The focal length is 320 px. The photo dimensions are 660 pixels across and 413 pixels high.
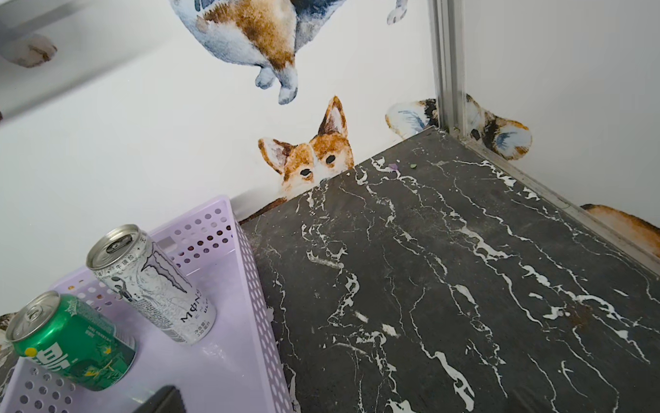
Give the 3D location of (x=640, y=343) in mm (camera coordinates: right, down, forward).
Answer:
(253, 104, 248)

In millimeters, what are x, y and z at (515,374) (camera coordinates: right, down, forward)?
(158, 134, 263)

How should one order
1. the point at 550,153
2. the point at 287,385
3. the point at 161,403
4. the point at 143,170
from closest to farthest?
the point at 161,403 → the point at 287,385 → the point at 550,153 → the point at 143,170

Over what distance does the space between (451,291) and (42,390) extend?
0.45 meters

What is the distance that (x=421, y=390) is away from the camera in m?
0.28

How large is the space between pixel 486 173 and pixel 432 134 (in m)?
0.13

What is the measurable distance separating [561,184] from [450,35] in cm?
25.9

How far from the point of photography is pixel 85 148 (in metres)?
0.44

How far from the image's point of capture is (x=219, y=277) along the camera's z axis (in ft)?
1.52

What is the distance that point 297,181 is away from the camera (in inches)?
21.91

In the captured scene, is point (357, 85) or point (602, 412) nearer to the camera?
point (602, 412)

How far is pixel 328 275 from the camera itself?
404 millimetres

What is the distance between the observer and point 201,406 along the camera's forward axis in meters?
0.34

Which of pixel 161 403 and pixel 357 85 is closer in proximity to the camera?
pixel 161 403

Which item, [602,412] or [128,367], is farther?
[128,367]

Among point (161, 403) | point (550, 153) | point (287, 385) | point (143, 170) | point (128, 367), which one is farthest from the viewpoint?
point (143, 170)

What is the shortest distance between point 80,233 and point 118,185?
95 mm

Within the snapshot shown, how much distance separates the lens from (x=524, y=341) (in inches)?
10.95

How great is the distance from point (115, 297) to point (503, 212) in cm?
53.0

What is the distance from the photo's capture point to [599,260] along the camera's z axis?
0.998ft

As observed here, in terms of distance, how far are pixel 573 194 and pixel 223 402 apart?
48.1 cm

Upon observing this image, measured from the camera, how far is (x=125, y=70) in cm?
41.1

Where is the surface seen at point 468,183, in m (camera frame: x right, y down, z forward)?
(0.191, -0.029, 0.434)
